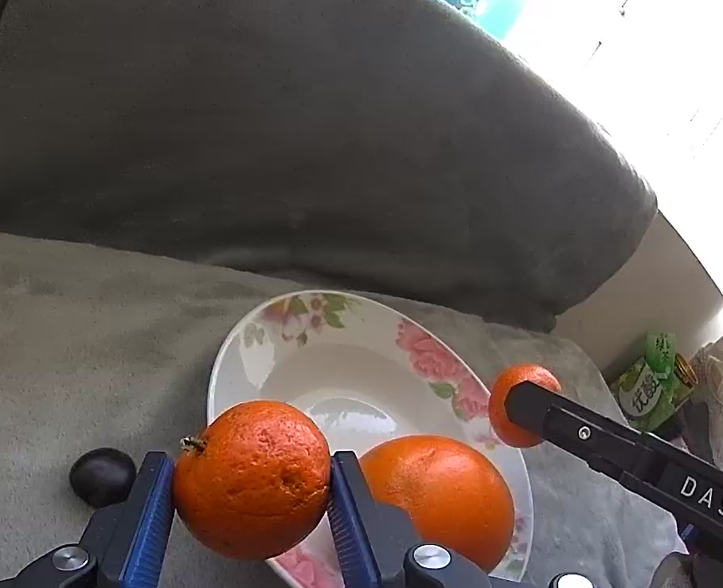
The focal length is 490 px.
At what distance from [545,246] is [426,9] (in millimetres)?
251

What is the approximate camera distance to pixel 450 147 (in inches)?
12.15

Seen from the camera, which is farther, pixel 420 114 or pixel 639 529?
pixel 639 529

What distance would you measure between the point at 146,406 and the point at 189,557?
0.066 m

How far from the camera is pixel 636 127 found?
5.039 ft

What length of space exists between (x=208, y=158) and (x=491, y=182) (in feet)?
0.664

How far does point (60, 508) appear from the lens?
0.134 meters

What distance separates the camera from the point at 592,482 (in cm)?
34.4

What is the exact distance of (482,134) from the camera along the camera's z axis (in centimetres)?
31.0

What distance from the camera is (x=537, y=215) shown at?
0.390 metres

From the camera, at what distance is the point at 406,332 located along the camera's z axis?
28.1 cm

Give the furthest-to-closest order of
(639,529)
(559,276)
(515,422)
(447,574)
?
(559,276), (639,529), (515,422), (447,574)

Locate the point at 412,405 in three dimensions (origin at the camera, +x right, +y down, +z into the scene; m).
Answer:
(0.029, 0.061, 0.268)

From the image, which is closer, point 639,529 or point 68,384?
point 68,384

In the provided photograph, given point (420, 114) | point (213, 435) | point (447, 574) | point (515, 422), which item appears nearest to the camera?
point (447, 574)

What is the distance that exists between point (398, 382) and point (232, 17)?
208 mm

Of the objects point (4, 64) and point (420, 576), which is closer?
point (420, 576)

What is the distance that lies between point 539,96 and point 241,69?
20.4cm

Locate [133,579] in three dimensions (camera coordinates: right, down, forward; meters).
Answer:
(-0.035, 0.047, 0.063)

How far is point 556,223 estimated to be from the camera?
0.405m

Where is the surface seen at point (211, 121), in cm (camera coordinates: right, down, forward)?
(-7.4, -9.1, 23.5)

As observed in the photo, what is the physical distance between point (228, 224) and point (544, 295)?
329mm

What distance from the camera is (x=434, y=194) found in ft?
1.094
